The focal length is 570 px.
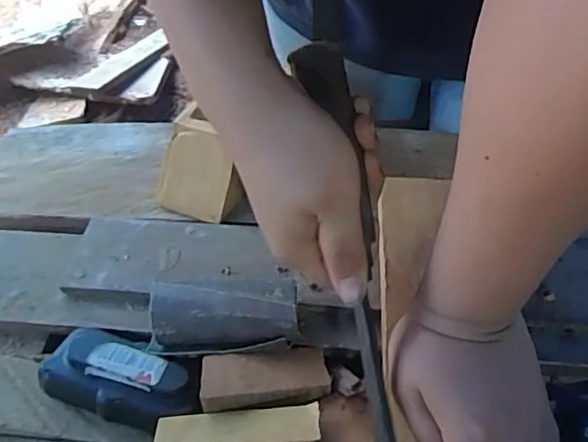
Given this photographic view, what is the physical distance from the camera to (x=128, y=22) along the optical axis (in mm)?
1895

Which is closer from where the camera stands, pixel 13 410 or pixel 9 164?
pixel 13 410

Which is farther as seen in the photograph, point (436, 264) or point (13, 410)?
point (13, 410)

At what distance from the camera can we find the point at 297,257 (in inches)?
12.10

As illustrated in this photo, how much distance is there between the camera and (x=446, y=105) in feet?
1.66

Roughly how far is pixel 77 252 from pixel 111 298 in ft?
0.15

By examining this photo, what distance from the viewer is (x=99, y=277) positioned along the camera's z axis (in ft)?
1.37

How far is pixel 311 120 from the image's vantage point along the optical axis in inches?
11.12

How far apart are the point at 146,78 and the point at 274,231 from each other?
1.33 m

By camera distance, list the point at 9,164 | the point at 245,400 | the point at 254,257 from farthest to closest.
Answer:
the point at 9,164 → the point at 254,257 → the point at 245,400

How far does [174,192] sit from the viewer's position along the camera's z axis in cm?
45.5

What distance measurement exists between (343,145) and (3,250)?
308 millimetres

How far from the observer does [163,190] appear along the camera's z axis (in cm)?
45.9

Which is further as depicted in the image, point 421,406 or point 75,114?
point 75,114

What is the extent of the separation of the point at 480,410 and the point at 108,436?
0.23m

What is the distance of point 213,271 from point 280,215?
13.5 centimetres

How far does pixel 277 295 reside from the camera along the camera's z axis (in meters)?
0.37

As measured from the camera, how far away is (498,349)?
299 millimetres

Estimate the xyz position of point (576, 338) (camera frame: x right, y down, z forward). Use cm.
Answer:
(18.7, 7.8, 35.9)

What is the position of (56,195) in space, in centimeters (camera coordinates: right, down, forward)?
(-19.6, -2.1, 49.2)

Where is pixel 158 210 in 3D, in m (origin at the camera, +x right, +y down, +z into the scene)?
(-0.107, -0.007, 0.463)

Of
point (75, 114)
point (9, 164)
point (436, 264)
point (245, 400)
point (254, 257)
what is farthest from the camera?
point (75, 114)

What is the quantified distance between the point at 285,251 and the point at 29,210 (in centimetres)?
27.7
